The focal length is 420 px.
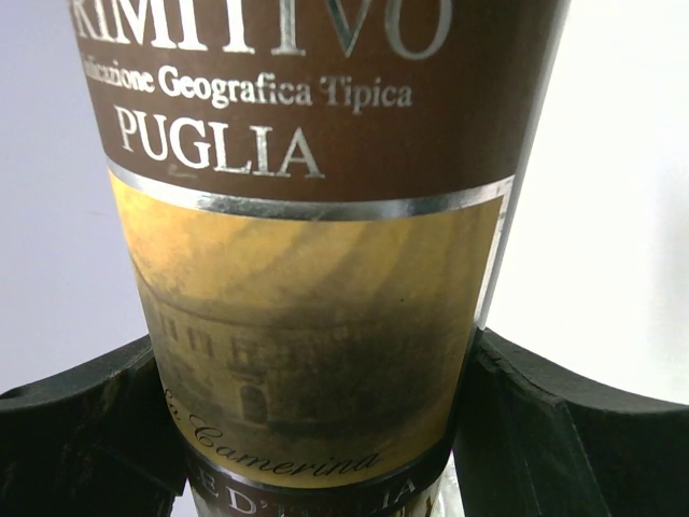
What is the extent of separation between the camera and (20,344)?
0.480 metres

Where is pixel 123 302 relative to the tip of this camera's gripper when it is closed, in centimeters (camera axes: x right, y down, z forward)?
(-28.4, 3.1, 39.3)

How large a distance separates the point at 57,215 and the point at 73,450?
0.545 metres

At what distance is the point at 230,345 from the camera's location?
0.066 m

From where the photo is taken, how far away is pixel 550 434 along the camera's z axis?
0.228 ft

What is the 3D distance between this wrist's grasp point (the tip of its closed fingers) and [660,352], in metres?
0.255

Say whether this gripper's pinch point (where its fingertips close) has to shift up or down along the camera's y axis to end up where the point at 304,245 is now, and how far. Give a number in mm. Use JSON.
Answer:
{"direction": "up", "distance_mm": 21}

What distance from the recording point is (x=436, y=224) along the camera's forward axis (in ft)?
0.198

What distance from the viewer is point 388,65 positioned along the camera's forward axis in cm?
4.8

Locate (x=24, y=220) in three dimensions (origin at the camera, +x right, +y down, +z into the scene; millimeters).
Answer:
(-382, -51, 492)

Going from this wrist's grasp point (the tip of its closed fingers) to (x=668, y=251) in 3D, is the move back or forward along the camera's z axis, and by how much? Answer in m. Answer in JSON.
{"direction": "forward", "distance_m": 0.130}

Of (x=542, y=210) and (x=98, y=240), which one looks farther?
(x=98, y=240)

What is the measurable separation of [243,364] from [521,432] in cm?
5.4

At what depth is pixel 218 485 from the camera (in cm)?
8.7

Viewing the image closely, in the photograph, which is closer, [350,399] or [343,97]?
[343,97]

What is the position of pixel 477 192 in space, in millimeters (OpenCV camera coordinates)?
(19, -10, 62)

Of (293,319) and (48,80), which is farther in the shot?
(48,80)

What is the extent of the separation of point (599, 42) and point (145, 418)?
396mm

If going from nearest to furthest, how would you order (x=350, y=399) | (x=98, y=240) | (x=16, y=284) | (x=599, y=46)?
(x=350, y=399)
(x=599, y=46)
(x=16, y=284)
(x=98, y=240)

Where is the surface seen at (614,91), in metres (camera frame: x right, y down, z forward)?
(0.202, -0.131, 0.315)

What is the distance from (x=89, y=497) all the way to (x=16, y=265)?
0.532m

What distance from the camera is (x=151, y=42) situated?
4.9 cm

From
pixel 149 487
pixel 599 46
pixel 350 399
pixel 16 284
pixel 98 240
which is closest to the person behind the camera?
pixel 350 399

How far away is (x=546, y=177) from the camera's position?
1.175 ft

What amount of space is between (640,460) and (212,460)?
72mm

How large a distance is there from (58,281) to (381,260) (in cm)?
57.0

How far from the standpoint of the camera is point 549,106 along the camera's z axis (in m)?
0.359
